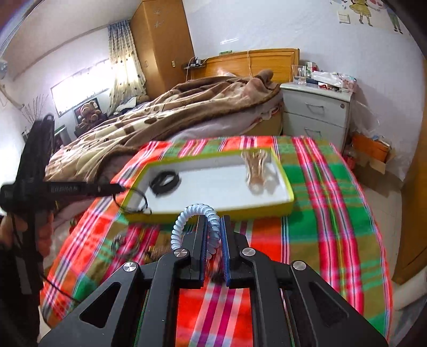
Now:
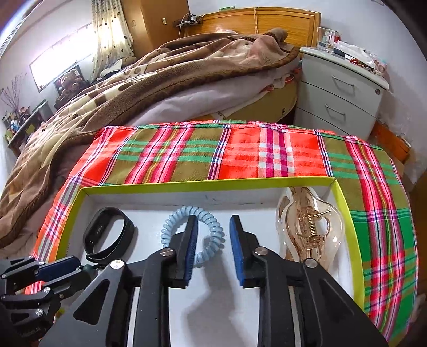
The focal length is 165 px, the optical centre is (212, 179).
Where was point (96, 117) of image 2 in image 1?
[135, 138]
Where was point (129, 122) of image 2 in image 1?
hidden
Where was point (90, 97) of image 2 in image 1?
[116, 126]
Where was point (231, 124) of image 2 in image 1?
[227, 137]
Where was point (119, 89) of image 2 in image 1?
[146, 122]
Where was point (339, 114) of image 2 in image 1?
[315, 132]
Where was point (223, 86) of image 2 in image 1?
[224, 120]
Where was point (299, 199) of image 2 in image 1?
[250, 151]
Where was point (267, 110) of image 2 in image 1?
hidden
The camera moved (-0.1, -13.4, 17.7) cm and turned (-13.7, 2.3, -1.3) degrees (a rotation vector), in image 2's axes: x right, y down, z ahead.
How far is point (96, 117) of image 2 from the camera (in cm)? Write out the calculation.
Same point in image 1: (135, 138)
Lens distortion: too large to triangulate
Depth: about 35.3 cm
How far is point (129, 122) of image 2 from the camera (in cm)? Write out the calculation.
Same point in image 1: hidden, so can't triangulate
Depth: about 37.0 cm
